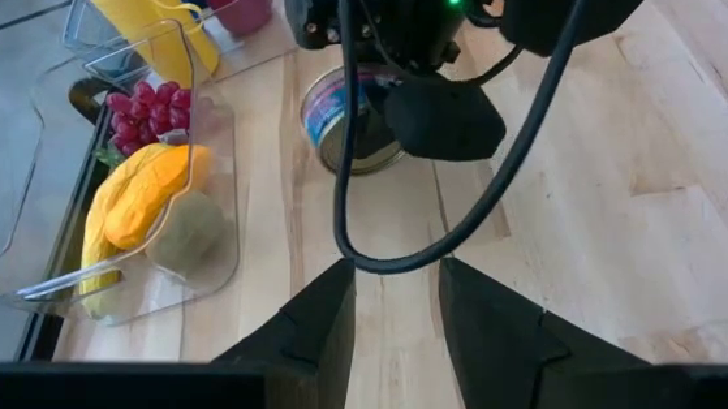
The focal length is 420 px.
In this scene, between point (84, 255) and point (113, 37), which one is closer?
point (84, 255)

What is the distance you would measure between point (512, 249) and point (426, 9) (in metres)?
0.174

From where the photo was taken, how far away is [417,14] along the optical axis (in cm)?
23.6

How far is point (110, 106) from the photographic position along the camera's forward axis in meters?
0.420

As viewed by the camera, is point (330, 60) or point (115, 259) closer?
point (115, 259)

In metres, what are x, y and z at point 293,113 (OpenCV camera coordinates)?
(-0.074, -0.094, 0.438)

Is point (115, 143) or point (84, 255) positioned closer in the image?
point (84, 255)

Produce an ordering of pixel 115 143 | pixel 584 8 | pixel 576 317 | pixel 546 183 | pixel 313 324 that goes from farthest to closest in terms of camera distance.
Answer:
pixel 115 143 → pixel 546 183 → pixel 576 317 → pixel 584 8 → pixel 313 324

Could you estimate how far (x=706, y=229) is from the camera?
0.275 m

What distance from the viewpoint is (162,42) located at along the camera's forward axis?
17.23 inches

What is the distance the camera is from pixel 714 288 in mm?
258

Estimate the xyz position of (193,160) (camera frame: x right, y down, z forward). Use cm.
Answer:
(-15.7, -4.0, 38.4)

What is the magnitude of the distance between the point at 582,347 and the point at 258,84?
470mm

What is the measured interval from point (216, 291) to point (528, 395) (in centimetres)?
33.3

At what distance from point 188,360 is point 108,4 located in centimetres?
34.3

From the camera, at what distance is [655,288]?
267mm

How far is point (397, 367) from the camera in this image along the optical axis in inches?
11.30

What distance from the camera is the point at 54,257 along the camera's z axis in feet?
1.350

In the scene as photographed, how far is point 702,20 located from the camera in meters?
0.356

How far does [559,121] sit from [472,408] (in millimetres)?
315

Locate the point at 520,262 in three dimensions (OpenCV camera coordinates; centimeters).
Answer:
(11.0, 4.1, 29.9)

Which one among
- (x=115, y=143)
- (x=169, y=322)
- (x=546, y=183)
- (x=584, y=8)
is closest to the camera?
(x=584, y=8)
